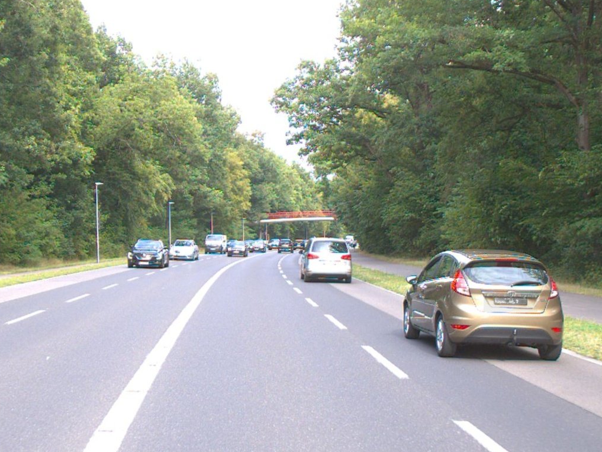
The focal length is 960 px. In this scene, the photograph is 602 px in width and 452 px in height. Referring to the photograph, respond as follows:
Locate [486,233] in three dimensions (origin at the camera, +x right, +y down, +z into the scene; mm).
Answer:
(8909, 353, 46659)

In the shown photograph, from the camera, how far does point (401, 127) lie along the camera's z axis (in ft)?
219

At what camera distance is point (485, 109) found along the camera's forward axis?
4261cm

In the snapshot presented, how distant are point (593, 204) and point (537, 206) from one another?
3.07m

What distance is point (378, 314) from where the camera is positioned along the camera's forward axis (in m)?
20.8

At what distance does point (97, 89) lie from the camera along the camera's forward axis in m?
77.0

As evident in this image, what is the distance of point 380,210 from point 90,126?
23462 mm

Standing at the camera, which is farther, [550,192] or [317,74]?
[317,74]

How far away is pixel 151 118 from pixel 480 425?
208 ft

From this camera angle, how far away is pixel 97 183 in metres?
76.5

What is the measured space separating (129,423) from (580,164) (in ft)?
94.4

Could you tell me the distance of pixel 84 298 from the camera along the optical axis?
24.3 metres

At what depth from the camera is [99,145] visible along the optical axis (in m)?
74.0

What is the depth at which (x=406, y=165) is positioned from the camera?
242 feet

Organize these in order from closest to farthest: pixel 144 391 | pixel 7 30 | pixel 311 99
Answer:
pixel 144 391 → pixel 7 30 → pixel 311 99

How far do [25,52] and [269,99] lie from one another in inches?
1321

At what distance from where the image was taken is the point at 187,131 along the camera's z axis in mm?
71474

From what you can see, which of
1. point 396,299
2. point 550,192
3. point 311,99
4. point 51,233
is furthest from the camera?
point 311,99

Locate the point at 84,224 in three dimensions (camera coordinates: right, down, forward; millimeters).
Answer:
(-15646, -80, 68264)

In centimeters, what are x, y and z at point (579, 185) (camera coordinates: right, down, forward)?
(1006, -141, 3528)

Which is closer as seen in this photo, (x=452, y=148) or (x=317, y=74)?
(x=452, y=148)

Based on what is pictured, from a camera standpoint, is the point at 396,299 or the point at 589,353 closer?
the point at 589,353

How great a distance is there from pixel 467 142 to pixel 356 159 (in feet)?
109
